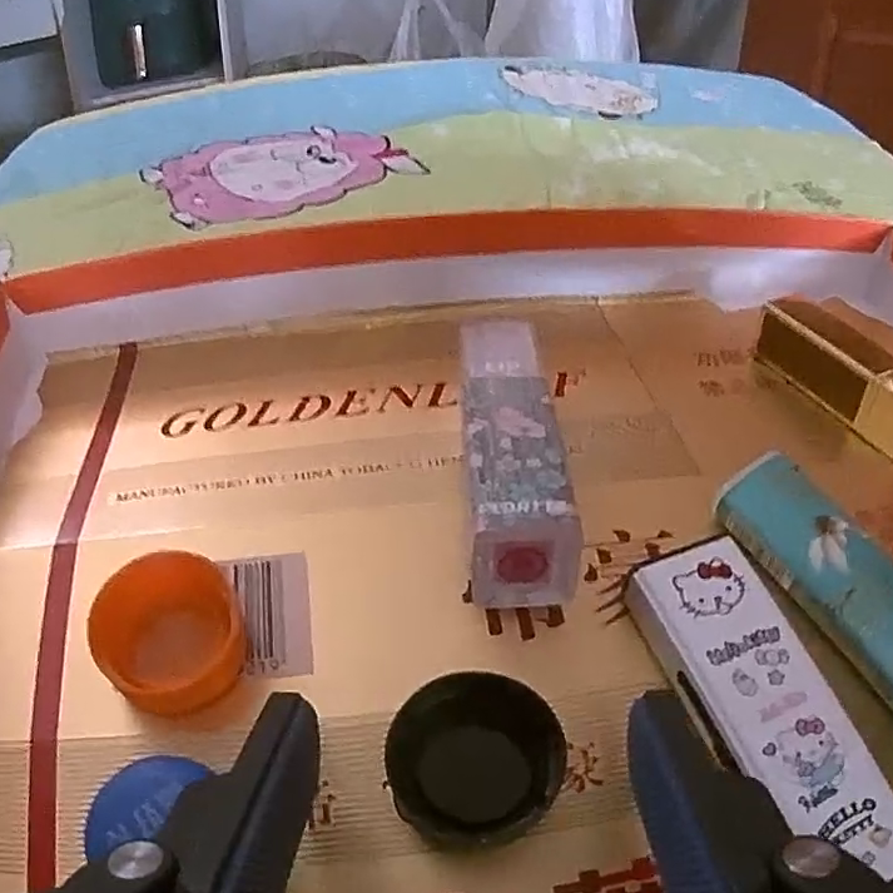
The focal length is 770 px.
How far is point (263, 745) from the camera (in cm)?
10.1
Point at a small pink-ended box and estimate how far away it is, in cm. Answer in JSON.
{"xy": [524, 520], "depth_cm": 13.7}
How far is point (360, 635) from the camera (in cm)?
14.9
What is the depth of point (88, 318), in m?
0.207
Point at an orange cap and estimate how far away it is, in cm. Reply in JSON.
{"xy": [169, 644], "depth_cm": 14.3}
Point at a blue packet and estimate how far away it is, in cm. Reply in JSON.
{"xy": [844, 583], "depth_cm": 14.7}
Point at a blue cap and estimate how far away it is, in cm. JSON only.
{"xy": [142, 792], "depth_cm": 11.2}
